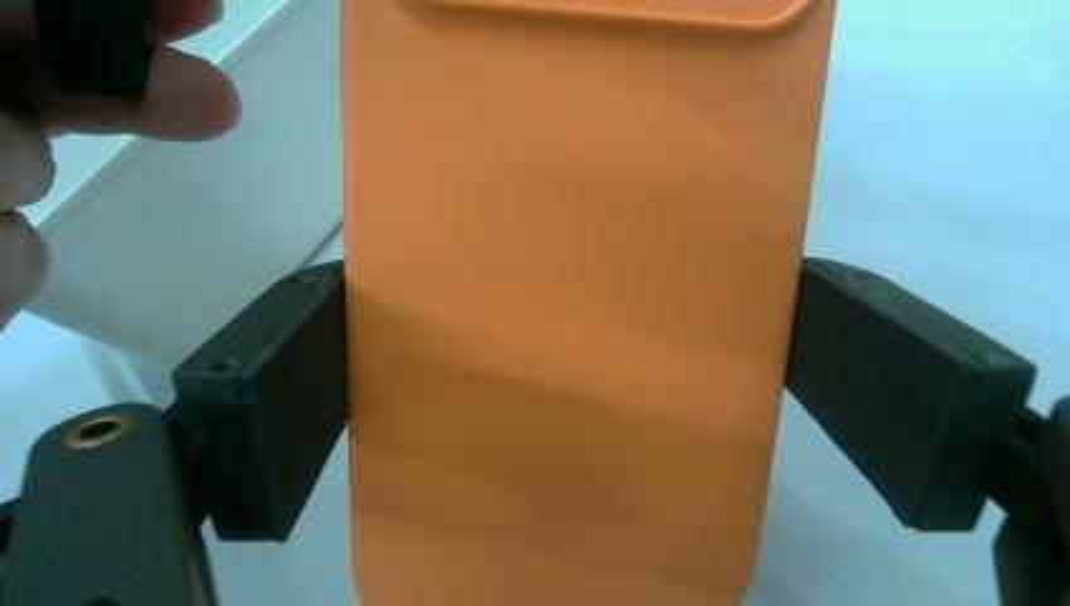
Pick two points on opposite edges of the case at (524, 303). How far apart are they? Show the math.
Real size ~ 6.8 cm
Opposite edges: (346, 303), (793, 303)
Size in pixels = 793 - 346 = 447 px
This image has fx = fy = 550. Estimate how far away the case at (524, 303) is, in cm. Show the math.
Depth = focal length * real size / size in pixels = 550 * 6.8 / 447 = 8.4 cm
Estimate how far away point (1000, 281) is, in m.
0.15
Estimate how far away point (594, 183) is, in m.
0.08
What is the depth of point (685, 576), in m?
0.09
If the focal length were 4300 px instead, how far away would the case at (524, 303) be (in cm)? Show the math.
Depth = focal length * real size / size in pixels = 4300 * 6.8 / 447 = 65.4 cm
